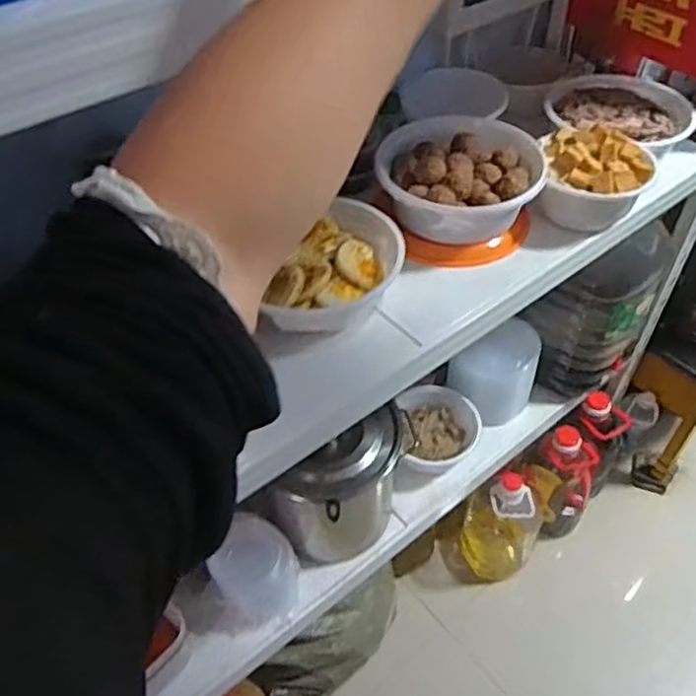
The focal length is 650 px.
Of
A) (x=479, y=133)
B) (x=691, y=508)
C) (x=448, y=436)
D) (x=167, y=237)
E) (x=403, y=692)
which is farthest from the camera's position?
(x=691, y=508)

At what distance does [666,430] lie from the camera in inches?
74.16

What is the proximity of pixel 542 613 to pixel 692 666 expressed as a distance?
388 millimetres

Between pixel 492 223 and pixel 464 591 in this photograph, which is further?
pixel 464 591

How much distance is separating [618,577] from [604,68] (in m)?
1.380

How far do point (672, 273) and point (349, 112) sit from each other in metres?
1.240

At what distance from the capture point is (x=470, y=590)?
1.695m

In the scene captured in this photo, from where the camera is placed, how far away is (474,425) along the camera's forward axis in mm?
1283

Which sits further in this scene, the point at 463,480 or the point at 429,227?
the point at 463,480

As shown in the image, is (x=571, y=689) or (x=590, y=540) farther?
(x=590, y=540)

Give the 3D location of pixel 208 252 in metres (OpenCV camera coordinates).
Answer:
(-0.055, -0.038, 0.258)

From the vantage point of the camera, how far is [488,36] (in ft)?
3.914

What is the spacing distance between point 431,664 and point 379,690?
0.478ft

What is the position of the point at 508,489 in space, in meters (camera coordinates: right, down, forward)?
(0.364, 0.321, 1.475)

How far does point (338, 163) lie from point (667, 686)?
1864 millimetres

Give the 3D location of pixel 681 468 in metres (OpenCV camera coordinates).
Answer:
(0.988, 0.357, 1.923)

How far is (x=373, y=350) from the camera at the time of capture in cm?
84.7

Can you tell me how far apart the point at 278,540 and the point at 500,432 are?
55.1 centimetres

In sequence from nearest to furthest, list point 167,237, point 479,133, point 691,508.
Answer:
1. point 167,237
2. point 479,133
3. point 691,508

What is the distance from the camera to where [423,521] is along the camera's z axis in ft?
4.180

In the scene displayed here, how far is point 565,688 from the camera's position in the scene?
1.748 meters

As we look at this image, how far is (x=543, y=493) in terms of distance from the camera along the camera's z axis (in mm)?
1638

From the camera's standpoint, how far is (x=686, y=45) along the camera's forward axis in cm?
110.1
